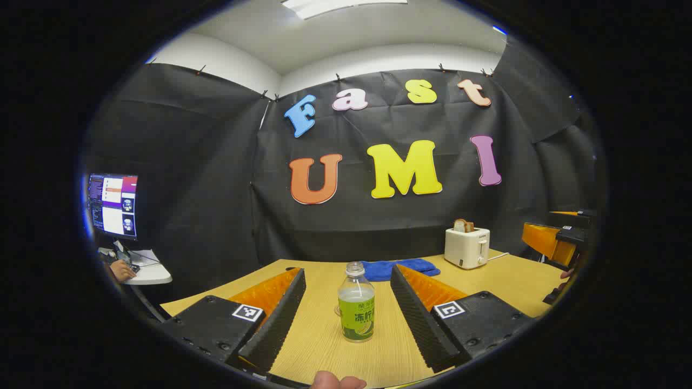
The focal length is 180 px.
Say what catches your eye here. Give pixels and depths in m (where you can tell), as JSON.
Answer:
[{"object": "white toaster", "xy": [467, 247], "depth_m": 0.456}, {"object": "wooden table", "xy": [497, 281]}, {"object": "monitor", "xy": [114, 205]}, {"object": "folded blue cloth", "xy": [379, 272], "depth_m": 0.549}, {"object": "clear water bottle", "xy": [356, 302]}]

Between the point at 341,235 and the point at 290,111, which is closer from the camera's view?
the point at 341,235

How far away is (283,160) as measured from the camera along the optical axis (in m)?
0.920

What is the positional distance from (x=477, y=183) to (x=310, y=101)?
115.6 cm

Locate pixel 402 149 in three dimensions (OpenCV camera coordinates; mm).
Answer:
(269, -265, 763)

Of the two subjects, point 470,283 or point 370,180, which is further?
point 370,180

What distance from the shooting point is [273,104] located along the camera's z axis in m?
1.098

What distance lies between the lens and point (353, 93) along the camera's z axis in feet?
3.024

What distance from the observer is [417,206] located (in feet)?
2.324

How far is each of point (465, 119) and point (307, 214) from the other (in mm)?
1030

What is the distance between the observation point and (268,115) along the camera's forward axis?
106.8cm

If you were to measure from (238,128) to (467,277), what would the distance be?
143.4 centimetres

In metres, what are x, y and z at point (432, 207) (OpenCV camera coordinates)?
(0.381, 0.042, 0.691)

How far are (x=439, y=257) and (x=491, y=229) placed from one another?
0.321m

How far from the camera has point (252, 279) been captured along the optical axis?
0.529 meters

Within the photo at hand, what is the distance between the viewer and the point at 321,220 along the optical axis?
79.3cm

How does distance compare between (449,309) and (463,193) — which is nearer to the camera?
(449,309)

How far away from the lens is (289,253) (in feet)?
2.706
